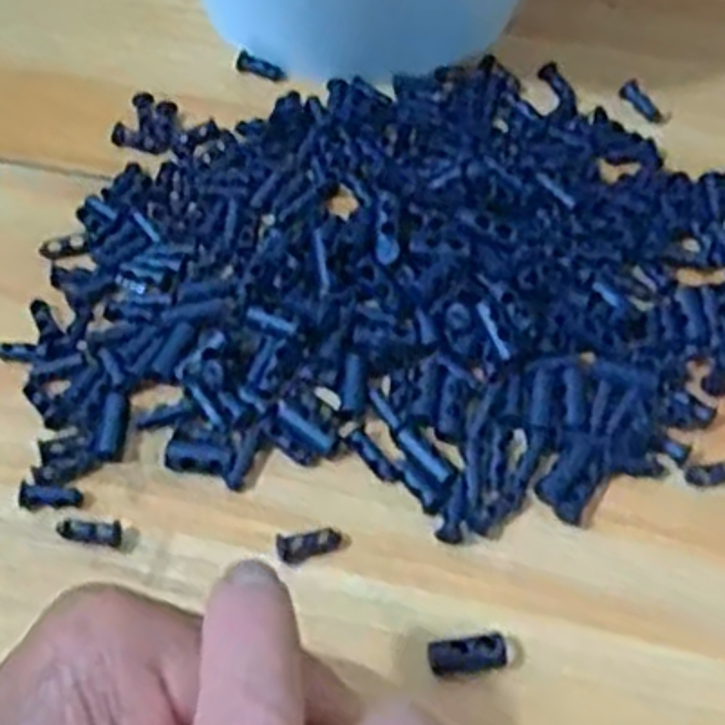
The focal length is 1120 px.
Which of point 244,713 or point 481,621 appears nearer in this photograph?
point 244,713

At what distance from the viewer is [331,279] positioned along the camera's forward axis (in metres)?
0.328

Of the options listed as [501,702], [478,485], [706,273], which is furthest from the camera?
[706,273]

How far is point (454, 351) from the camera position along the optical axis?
12.52 inches

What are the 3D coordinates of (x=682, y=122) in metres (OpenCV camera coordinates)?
(0.107, -0.081, 0.382)

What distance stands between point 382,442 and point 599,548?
0.062 meters

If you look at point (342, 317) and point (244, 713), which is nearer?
point (244, 713)

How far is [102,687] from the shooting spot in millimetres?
202

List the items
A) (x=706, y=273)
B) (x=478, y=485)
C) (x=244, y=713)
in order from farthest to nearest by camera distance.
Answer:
(x=706, y=273) > (x=478, y=485) > (x=244, y=713)

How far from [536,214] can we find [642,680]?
0.139m

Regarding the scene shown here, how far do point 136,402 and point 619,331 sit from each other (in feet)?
0.453

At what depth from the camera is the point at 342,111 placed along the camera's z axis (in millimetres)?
372

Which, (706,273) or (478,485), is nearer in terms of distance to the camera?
(478,485)

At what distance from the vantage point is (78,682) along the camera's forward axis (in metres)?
0.201

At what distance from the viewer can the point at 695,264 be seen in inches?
13.52

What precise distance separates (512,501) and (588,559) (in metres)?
0.023

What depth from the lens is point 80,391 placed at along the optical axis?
30.8 centimetres

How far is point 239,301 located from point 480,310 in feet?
0.226

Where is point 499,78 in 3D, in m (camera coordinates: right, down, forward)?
(0.047, -0.098, 0.386)

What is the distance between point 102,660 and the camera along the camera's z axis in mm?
204

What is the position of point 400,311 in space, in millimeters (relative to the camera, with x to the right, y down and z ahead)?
(11, -15, 324)

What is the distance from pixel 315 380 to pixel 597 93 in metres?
0.152

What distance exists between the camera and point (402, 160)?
14.11 inches
